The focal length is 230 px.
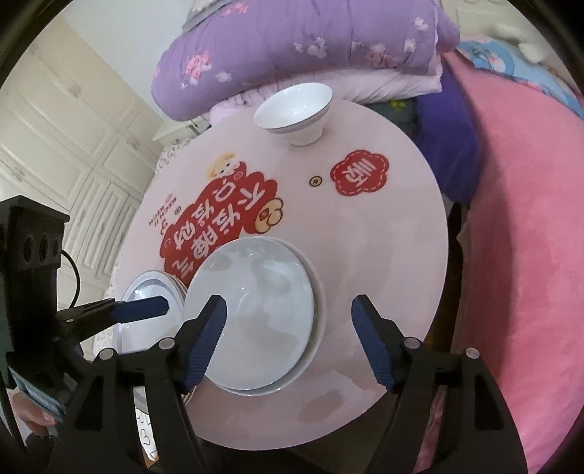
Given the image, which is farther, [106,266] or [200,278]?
[106,266]

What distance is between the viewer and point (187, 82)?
53.7cm

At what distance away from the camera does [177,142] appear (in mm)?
1412

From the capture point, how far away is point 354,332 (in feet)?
0.605

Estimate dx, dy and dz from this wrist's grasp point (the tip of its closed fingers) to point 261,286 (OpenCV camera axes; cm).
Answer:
(-2.1, 0.1, 4.5)

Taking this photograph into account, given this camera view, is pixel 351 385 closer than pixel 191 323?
No

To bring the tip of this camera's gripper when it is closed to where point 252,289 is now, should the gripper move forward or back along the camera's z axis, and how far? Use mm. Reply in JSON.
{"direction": "forward", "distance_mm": 48}

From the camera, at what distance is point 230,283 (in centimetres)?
18.1

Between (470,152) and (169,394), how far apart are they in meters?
0.630

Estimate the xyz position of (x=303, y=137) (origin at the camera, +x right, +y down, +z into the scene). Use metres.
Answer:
(0.022, -0.138, 0.286)

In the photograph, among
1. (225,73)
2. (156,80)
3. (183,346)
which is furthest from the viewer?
(156,80)

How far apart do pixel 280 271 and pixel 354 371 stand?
11.4 cm

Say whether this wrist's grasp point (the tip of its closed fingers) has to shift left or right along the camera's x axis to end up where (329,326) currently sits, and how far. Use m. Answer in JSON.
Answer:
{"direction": "right", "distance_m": 0.038}

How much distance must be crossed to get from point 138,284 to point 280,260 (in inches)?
9.97

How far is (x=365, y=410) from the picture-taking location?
14.7cm

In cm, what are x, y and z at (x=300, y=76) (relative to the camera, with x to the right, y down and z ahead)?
(3.9, -48.3, 54.2)

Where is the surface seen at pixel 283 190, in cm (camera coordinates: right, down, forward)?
(-0.6, -6.2, 29.0)

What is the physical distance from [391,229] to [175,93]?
78.6cm

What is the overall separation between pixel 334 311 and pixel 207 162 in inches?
14.14

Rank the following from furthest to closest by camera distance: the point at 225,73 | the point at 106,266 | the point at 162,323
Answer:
1. the point at 106,266
2. the point at 225,73
3. the point at 162,323

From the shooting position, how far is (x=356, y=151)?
26.9 centimetres

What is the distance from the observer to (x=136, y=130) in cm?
150.7

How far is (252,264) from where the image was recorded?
0.176 m

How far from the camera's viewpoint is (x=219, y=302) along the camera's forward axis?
109 millimetres

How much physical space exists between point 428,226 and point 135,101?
2.299m

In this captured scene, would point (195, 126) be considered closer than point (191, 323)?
No

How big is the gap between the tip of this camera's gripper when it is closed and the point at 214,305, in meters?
0.045
